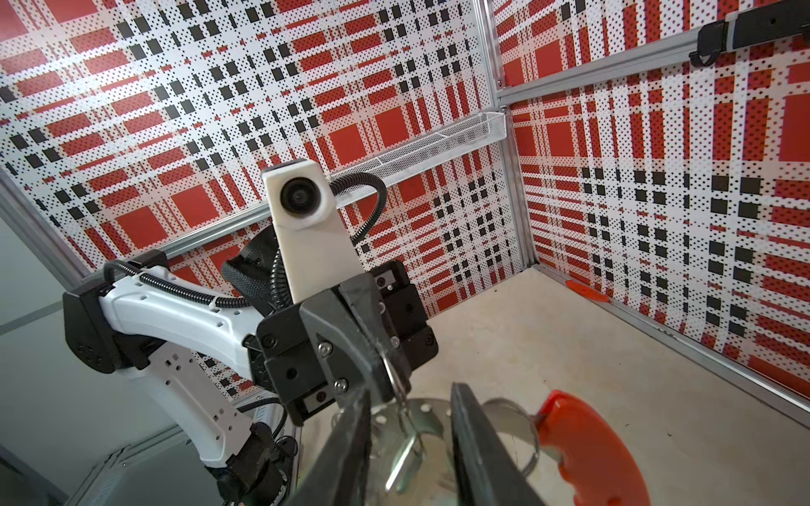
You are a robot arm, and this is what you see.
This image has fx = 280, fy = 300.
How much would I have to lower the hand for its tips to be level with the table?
approx. 407mm
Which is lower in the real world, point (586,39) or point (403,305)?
point (403,305)
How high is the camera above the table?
approx. 487mm
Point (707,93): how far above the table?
approx. 383mm
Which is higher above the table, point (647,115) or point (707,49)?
point (707,49)
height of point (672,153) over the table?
approx. 307mm
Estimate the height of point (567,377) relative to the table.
approx. 0mm
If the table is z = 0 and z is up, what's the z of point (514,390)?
approx. 0mm
